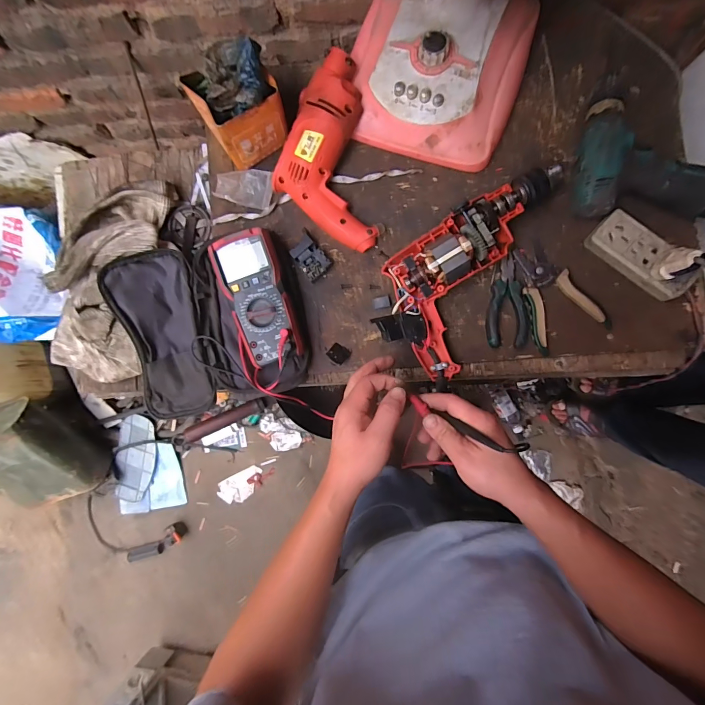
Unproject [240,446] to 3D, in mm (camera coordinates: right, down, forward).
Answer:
(-423, 353, 1409)

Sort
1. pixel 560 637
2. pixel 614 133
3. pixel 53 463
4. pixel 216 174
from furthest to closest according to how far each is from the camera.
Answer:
pixel 53 463, pixel 216 174, pixel 614 133, pixel 560 637

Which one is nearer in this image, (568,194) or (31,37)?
(568,194)

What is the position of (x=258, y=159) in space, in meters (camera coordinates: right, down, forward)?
(-0.138, -0.285, 0.550)

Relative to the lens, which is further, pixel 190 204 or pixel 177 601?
pixel 177 601

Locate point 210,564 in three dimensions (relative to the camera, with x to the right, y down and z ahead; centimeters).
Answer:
(-54.6, 81.5, 144.1)

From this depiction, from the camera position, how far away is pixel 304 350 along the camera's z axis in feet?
1.752

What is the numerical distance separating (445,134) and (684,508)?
1.450 meters

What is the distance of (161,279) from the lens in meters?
0.531

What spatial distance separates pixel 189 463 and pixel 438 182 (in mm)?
1332

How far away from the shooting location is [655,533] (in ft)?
4.074

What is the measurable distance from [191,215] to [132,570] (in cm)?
148.3

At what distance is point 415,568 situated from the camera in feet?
1.238

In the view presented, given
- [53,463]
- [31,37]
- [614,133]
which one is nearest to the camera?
[614,133]

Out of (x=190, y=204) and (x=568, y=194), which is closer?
(x=568, y=194)

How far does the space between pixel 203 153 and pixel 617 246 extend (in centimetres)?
60.3

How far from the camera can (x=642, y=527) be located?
1.243 m

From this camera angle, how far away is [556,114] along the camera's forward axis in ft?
1.753

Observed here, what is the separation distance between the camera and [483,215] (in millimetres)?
485

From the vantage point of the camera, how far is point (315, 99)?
19.66 inches

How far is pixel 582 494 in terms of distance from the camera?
1.278 metres

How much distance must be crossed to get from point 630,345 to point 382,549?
42.2 cm
